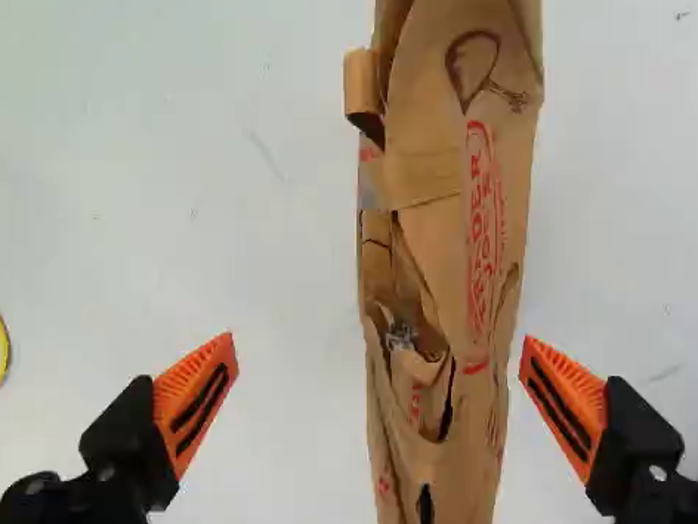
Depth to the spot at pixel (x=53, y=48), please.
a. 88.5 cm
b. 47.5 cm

b.

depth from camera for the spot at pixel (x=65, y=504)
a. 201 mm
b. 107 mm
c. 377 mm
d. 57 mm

b.

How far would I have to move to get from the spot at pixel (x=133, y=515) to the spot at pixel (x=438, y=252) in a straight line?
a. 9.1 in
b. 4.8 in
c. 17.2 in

b.

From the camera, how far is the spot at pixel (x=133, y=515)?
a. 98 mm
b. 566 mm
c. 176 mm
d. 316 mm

a.

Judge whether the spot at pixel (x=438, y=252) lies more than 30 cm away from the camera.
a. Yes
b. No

b.

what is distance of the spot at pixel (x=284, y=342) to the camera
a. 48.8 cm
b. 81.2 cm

a.

